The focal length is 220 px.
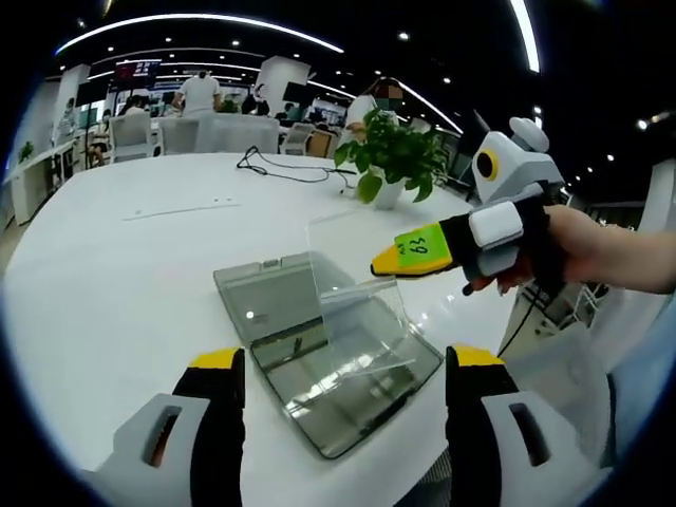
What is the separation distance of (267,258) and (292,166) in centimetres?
65.5

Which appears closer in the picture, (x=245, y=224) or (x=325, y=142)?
(x=245, y=224)

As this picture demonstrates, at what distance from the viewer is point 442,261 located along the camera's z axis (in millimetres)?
120

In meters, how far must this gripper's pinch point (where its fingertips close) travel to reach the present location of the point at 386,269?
0.06

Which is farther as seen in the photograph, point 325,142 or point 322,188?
point 325,142

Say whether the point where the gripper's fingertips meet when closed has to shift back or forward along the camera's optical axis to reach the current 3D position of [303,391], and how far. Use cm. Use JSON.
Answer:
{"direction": "forward", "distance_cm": 6.5}

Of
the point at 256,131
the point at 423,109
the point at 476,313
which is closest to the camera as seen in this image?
the point at 476,313

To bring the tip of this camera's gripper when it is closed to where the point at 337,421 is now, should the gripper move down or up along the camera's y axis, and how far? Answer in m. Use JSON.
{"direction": "down", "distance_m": 0.098}

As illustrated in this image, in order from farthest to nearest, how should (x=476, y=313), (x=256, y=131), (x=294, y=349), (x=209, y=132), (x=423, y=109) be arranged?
(x=423, y=109) > (x=256, y=131) > (x=209, y=132) > (x=476, y=313) > (x=294, y=349)

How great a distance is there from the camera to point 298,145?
272.6 cm

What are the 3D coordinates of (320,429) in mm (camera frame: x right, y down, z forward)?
(-21, 158, 151)

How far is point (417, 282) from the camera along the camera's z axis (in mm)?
400

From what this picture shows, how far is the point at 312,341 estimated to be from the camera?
0.22m

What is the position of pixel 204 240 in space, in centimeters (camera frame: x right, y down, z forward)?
(-23.6, -2.0, 32.5)

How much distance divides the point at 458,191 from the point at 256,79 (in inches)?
211.48

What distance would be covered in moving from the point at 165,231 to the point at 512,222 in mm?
466

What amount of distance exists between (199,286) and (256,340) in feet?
0.45

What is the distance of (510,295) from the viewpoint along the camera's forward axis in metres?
0.47

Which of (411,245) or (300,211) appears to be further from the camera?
(300,211)

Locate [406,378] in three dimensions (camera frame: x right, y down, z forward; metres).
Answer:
(0.072, 0.146, 0.219)

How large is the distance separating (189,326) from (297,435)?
0.16 meters

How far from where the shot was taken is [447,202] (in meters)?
1.23

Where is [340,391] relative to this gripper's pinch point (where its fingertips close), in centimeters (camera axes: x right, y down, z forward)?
(-0.7, 8.0, 7.6)

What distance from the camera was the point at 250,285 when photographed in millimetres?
245

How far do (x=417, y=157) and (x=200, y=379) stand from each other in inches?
25.43

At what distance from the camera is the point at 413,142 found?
0.56m

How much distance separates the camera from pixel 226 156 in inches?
31.71
